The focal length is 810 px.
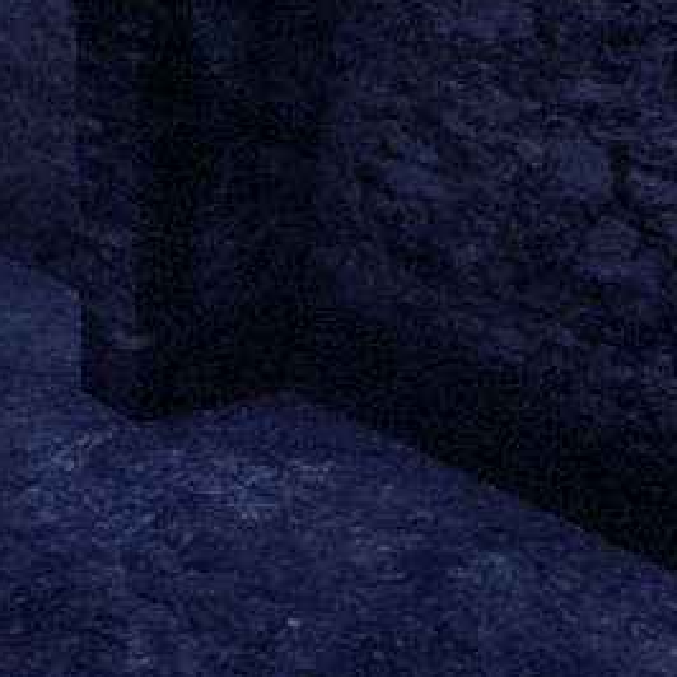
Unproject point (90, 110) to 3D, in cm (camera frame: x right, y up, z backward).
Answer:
(-128, 117, -471)

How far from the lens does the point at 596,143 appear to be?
3.99m

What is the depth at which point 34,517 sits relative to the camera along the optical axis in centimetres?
380

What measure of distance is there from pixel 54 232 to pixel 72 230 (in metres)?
0.28

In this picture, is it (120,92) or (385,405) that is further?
(385,405)

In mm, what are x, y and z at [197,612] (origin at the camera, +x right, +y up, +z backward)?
(-548, -1108, -3240)

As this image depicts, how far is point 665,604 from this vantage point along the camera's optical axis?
3.62 m

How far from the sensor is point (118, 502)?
4009mm

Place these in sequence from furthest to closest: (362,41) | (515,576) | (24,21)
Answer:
1. (24,21)
2. (362,41)
3. (515,576)

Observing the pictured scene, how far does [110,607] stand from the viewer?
3222 mm

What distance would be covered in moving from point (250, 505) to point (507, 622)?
144cm

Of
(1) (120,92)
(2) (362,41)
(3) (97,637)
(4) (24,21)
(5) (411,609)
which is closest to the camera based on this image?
(3) (97,637)

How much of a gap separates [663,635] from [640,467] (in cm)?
91

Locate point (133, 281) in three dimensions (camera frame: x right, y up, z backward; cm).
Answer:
(-108, 28, -468)

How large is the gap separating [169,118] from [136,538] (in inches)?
85.4

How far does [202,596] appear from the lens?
131 inches

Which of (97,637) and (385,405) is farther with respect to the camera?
(385,405)

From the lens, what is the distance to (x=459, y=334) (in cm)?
469

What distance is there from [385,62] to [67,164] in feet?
11.3

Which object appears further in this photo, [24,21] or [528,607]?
[24,21]

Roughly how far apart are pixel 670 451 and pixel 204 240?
2832mm

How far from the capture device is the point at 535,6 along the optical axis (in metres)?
4.15

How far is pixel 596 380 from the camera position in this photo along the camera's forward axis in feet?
13.5
